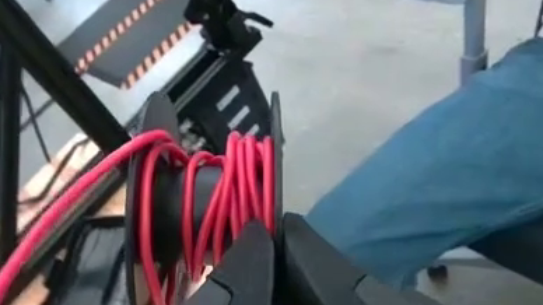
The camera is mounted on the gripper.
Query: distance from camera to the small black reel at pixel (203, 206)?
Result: 11.8 centimetres
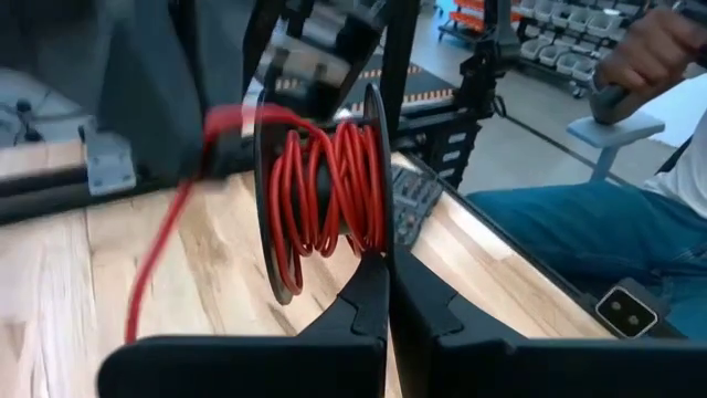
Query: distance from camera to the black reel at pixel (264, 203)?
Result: 10.6 centimetres
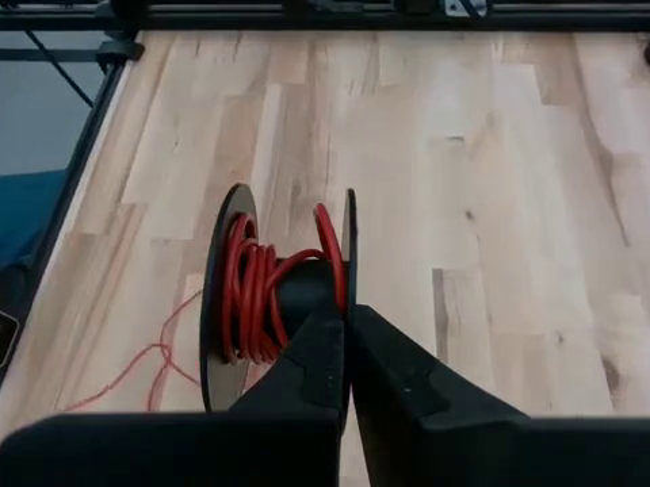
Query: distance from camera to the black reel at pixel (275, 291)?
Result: 12.3 centimetres
